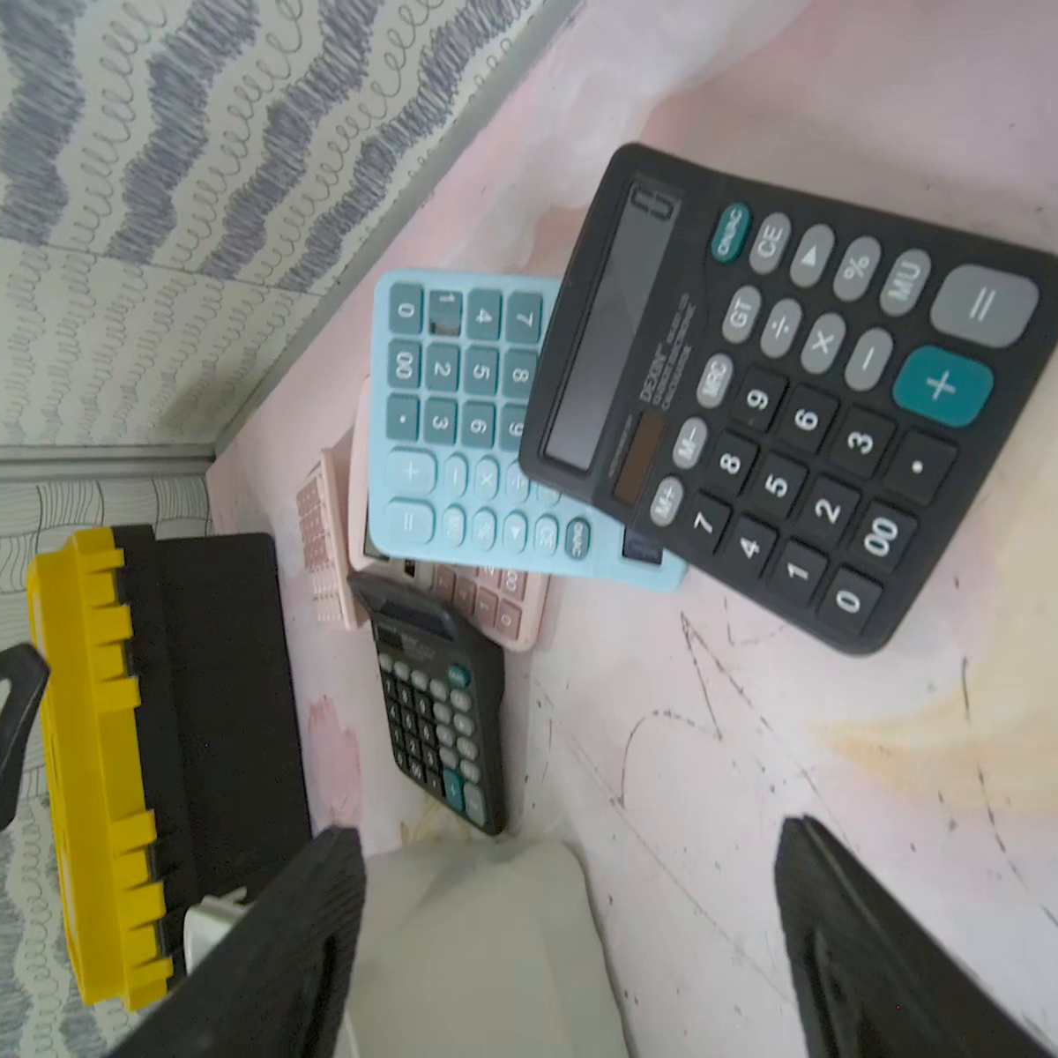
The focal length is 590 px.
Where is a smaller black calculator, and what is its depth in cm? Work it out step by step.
Position in the image: (439, 659)
Endpoints: (418, 589), (480, 829)
Size in the image = √((480 - 418)² + (829 - 589)²) = 248 px
Real size ≈ 14.1 cm
Depth = focal length × real size / size in the image = 590 × 14.1 / 248 = 33.5 cm
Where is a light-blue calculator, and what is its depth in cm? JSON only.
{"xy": [457, 504], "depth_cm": 26.6}
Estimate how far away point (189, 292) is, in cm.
46.6
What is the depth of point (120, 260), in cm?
41.7
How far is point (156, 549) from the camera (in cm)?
50.7
